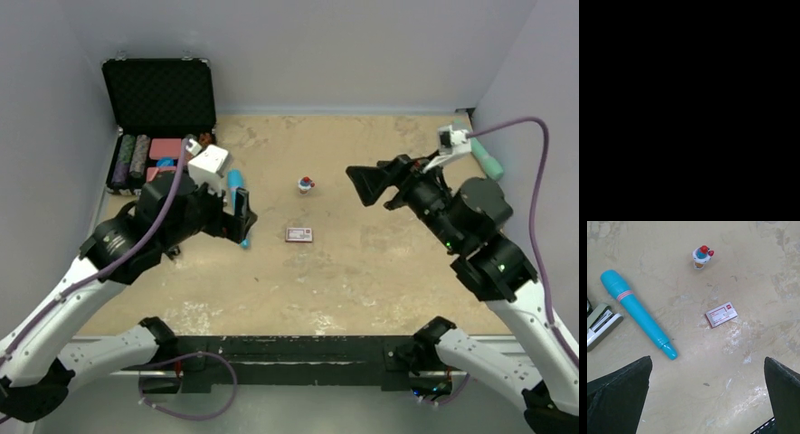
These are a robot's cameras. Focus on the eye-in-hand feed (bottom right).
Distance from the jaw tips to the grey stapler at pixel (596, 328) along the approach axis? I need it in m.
0.181
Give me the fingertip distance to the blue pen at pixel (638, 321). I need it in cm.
30.2
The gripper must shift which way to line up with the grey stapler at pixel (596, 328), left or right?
left
